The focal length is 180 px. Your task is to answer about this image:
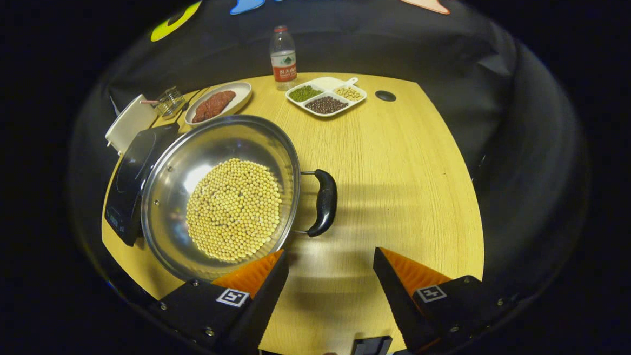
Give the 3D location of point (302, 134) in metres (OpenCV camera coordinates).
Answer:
(-0.025, -0.092, 0.313)

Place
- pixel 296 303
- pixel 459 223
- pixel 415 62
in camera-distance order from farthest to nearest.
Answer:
pixel 415 62
pixel 459 223
pixel 296 303

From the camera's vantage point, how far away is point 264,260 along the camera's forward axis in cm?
12.1

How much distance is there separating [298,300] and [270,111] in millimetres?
411

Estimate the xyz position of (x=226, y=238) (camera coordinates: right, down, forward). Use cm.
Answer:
(-12.8, 9.7, 21.0)

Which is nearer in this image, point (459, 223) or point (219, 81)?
point (459, 223)

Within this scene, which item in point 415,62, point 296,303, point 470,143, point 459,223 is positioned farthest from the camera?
point 470,143

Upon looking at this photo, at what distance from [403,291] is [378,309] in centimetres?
14.6

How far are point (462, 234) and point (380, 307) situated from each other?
0.181m

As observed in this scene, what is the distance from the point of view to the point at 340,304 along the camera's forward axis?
16.2 cm

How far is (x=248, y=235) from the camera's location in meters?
0.212

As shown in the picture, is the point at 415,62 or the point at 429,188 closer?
the point at 429,188

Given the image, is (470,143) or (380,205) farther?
(470,143)

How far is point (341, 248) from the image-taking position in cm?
20.4

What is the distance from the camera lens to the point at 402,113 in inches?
13.00

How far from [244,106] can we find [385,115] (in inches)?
13.59

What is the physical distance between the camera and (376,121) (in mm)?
318

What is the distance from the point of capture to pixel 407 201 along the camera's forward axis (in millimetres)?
229

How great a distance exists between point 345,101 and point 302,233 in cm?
30.9

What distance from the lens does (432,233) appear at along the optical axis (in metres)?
0.198

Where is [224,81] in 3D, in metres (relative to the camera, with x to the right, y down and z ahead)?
(-0.351, -0.409, 0.490)

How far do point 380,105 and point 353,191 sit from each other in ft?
0.835

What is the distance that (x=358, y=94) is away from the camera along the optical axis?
0.350 metres
